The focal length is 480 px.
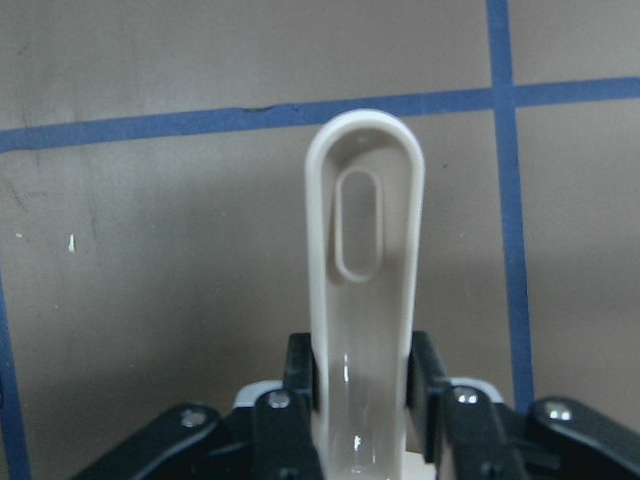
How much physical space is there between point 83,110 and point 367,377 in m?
0.17

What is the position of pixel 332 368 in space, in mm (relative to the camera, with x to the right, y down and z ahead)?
(4, 43, 158)

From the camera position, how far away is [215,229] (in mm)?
216

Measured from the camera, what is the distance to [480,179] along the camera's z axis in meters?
0.22

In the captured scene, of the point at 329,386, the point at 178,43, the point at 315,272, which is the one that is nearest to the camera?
the point at 315,272

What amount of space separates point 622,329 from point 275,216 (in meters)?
0.17

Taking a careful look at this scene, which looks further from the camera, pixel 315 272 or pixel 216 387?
pixel 216 387

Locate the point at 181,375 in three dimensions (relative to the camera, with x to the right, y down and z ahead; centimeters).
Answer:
(-6.4, 6.2, 22.0)

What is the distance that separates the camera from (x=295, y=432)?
0.299 ft

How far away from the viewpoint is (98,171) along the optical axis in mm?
213

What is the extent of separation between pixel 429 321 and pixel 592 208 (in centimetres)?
9.2

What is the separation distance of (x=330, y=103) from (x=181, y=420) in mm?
153

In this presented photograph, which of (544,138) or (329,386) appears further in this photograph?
(544,138)

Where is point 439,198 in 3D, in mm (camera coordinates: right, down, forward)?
(55, -19, 217)

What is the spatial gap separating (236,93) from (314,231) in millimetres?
110

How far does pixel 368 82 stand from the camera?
213 mm

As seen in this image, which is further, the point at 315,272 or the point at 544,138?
the point at 544,138

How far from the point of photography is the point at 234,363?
22.0 cm

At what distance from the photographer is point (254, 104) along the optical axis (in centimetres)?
21.2

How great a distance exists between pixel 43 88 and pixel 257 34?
9.7 centimetres

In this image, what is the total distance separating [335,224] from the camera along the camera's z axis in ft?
0.47

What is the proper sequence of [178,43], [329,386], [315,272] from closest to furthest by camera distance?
[315,272], [329,386], [178,43]

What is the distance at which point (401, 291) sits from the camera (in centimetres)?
14.3
